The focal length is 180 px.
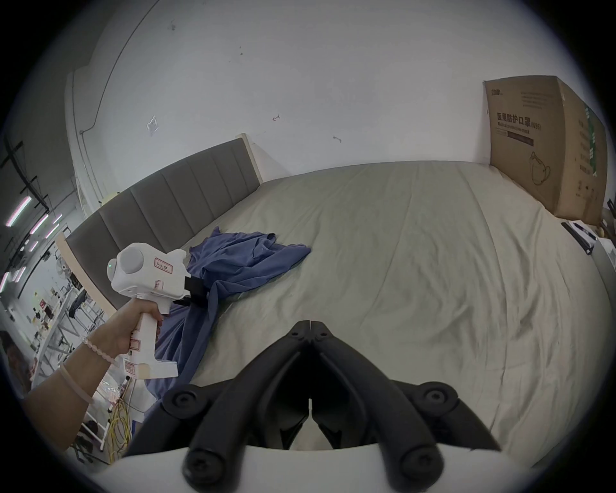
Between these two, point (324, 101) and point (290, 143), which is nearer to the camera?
point (324, 101)

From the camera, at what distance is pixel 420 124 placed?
684 millimetres

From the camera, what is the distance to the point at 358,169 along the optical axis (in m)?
0.858

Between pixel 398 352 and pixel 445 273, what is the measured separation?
0.161 metres

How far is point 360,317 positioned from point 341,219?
0.297m

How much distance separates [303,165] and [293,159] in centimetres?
7.9

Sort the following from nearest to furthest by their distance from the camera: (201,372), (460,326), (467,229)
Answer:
(460,326), (201,372), (467,229)

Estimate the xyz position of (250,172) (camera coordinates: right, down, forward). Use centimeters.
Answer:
(-37.4, -48.2, 109.1)

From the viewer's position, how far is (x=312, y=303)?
11.39 inches

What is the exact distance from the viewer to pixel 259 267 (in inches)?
14.78

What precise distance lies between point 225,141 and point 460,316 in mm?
1512

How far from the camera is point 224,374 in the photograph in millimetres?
212

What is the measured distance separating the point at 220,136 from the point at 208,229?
32.69 inches

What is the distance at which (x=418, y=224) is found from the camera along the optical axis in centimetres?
37.1

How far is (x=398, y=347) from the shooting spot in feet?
0.623

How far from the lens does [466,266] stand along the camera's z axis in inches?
9.46

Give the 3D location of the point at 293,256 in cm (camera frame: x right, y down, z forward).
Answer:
(-3.1, 2.0, 38.9)

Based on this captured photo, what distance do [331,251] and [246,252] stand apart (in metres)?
0.212

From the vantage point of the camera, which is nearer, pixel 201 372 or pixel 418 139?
pixel 201 372

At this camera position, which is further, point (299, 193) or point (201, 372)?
point (299, 193)

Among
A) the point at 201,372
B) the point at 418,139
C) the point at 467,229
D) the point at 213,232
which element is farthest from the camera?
the point at 418,139

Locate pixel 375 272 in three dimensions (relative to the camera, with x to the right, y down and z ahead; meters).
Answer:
(0.118, 0.045, 0.303)

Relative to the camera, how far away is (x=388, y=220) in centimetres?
41.9
